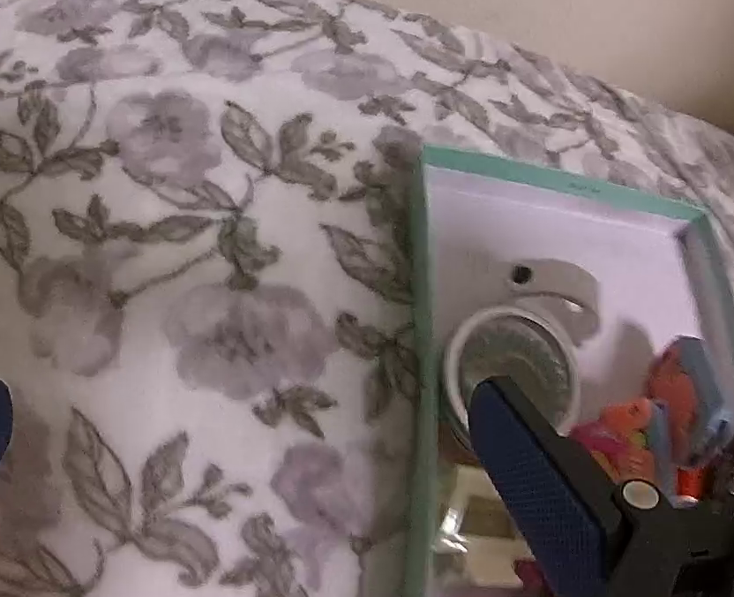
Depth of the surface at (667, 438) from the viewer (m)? 0.236 m
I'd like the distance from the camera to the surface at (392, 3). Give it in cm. 39.6 cm
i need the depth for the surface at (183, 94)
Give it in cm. 29.2 cm
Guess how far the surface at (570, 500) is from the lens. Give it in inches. 3.2 in
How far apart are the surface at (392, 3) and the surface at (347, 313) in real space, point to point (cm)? 28.1 cm
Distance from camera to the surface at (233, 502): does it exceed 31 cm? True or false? false
